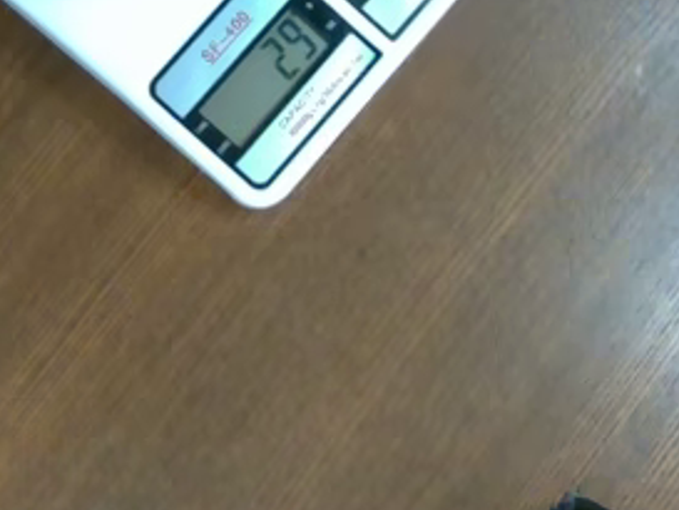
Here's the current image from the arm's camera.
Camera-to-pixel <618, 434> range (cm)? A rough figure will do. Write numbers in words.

Thirty-two centimetres.

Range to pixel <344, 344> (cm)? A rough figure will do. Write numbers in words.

Thirty centimetres.

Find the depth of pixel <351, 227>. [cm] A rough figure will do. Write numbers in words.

Thirty-one centimetres.

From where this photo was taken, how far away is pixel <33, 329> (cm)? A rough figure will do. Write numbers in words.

Twenty-eight centimetres.

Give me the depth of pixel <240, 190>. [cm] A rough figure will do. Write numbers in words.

Twenty-nine centimetres.

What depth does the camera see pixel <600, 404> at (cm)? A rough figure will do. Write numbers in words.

Thirty-two centimetres.

